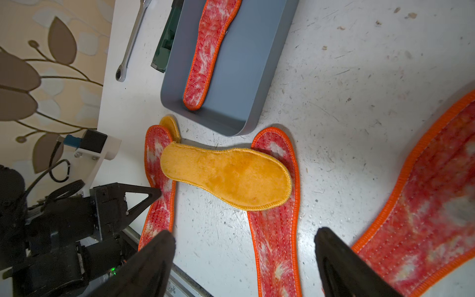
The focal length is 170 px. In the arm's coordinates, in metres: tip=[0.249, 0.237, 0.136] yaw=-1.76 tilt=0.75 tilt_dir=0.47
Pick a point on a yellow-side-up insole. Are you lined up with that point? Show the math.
Yellow-side-up insole: pixel (245, 176)
Spot straight below the gripper: (291, 200)
Error right in the image ≈ -0.061 m
Error up in the image ≈ 0.025 m
Image right, in the arm's axes = (cos(yaw), sin(yaw)) = (cos(-1.76), sin(-1.76)) = (-0.188, -0.982)
Image up, in the arm's axes = (-sin(yaw), cos(yaw)) = (0.982, -0.188)
Move = error right × image right + error up × image up = -0.061 × (-0.188, -0.982) + 0.025 × (0.982, -0.188) = (0.036, 0.055) m
Goal = tip + move = (0.249, 0.237) + (0.036, 0.055) = (0.285, 0.292) m
Distance to move = √(0.036² + 0.055²) = 0.066 m
Lined up (within 0.02 m)? 0.066 ≥ 0.02, so no
